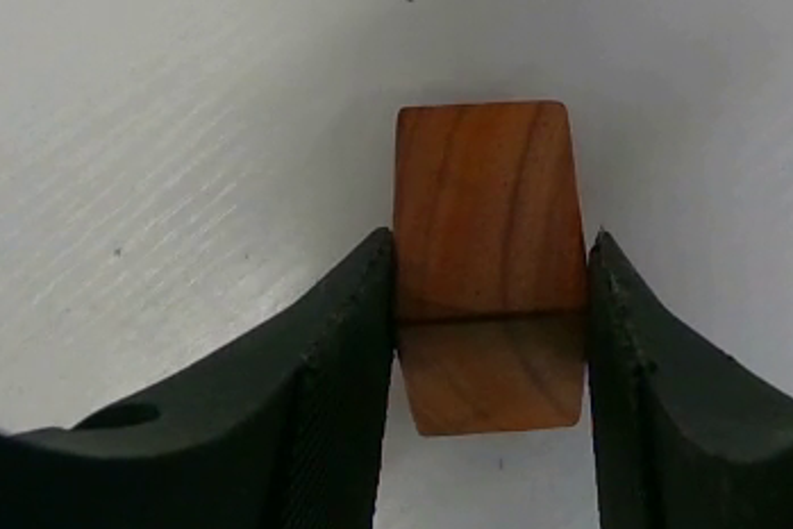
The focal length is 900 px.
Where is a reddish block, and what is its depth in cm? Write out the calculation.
Pixel: (487, 207)
Endpoints: (481, 103), (498, 429)
Apparent span = sqrt((498 - 481)^2 + (429 - 103)^2) = 326 px
True span: about 5.5 cm
Depth = focal length * true span / apparent span = 900 * 5.5 / 326 = 15.2 cm
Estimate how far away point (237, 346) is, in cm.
9.7
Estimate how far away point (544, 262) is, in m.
0.14
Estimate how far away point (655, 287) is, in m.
0.17
